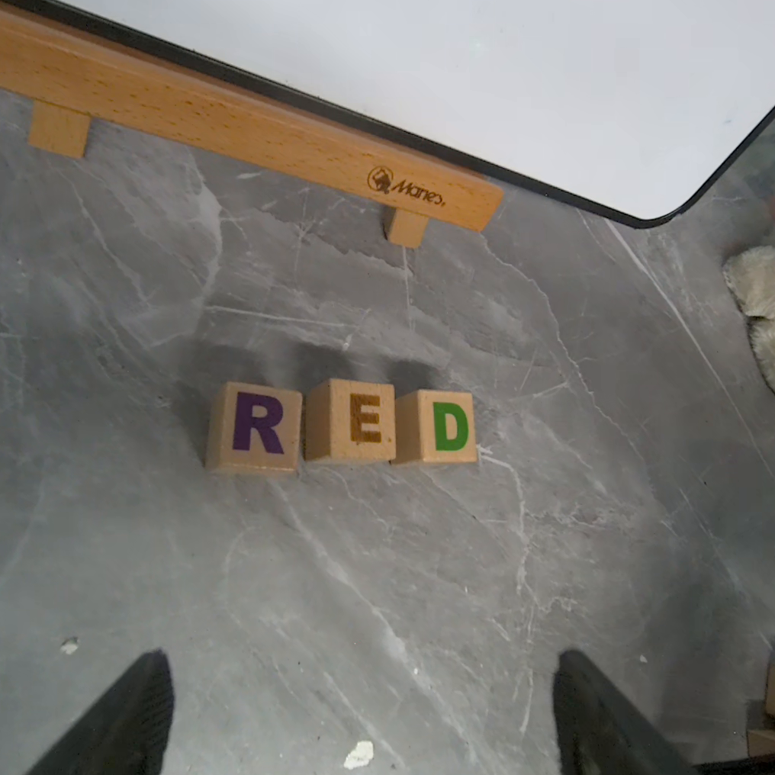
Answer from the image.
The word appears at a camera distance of 20.3 cm.
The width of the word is 3.1 cm.
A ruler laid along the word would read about 11.1 cm.
